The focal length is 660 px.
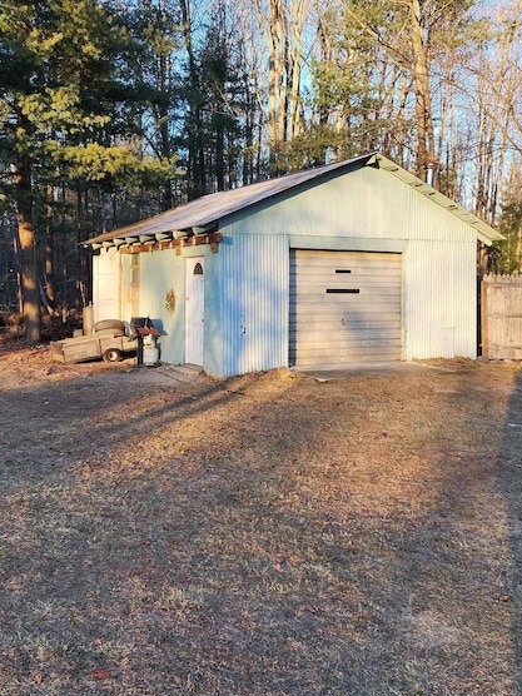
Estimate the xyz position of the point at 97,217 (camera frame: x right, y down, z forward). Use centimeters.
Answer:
(-673, -539, 2698)

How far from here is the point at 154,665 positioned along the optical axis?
3193mm

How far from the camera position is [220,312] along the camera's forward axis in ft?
37.9

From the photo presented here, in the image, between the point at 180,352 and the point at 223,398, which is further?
the point at 180,352

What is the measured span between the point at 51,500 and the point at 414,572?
2.94 meters

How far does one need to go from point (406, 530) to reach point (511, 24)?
55.3ft

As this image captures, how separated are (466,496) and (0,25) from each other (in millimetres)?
13418

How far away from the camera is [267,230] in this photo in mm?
11957

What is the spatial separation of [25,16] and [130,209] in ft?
40.6

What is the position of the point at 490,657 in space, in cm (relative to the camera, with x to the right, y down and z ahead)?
(108, 146, 326)

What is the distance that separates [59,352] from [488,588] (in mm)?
11427

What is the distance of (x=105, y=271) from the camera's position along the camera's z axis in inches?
674

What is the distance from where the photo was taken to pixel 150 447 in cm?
718

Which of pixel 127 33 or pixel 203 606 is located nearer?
pixel 203 606

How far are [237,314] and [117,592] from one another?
8.08 meters

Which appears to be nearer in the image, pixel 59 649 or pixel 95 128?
pixel 59 649

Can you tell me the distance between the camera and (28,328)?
17149 mm

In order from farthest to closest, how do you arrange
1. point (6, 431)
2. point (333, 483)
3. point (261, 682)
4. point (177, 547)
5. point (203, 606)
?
point (6, 431), point (333, 483), point (177, 547), point (203, 606), point (261, 682)

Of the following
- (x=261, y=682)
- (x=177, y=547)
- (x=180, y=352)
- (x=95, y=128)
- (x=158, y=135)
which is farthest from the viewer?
(x=158, y=135)

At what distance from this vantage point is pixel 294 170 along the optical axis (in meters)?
20.6

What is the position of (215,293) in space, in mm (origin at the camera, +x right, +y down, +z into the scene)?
(-786, -963, 11558)

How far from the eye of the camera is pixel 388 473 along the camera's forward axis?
6.23 metres

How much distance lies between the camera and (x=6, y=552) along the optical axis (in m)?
4.45
